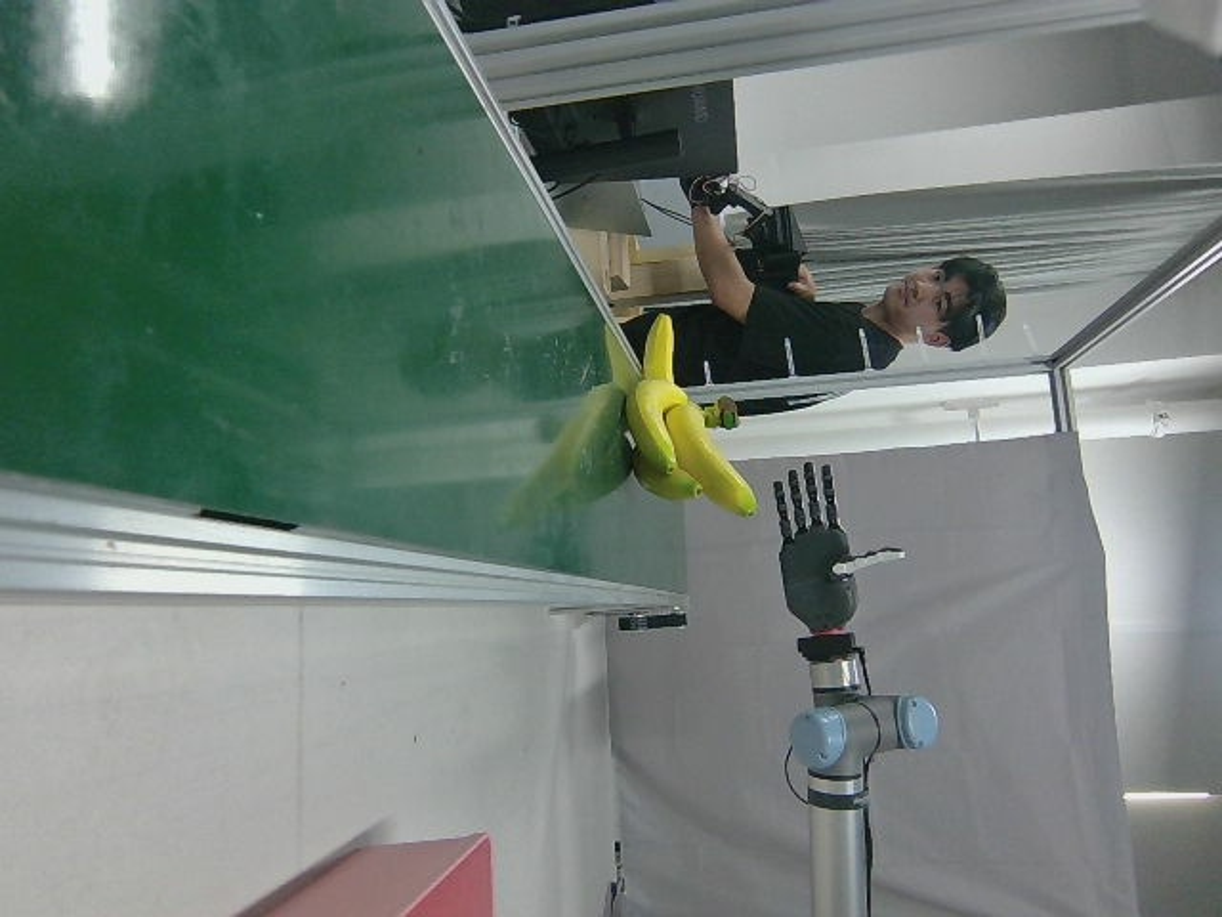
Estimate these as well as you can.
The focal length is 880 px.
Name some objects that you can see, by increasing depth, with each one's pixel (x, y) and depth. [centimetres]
1. black monitor: [686, 130]; 131.1 cm
2. gray curtain: [993, 612]; 164.2 cm

